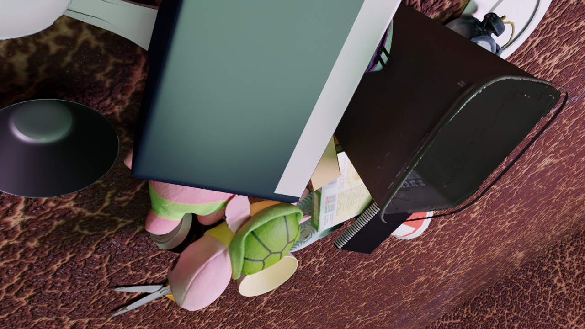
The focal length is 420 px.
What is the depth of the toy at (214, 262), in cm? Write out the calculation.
Endpoints: (169, 268), (296, 267)
True size ≈ 17.6 cm
Size in pixels = √((296 - 169)² + (268 - 267)²) = 127 px
Distance from the camera = focal length × true size / size in pixels = 420 × 17.6 / 127 = 58.2 cm
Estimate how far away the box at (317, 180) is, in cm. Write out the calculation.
Endpoints: (250, 201), (335, 139)
True size ≈ 16.6 cm
Size in pixels = √((335 - 250)² + (201 - 139)²) = 105 px
Distance from the camera = focal length × true size / size in pixels = 420 × 16.6 / 105 = 66.4 cm
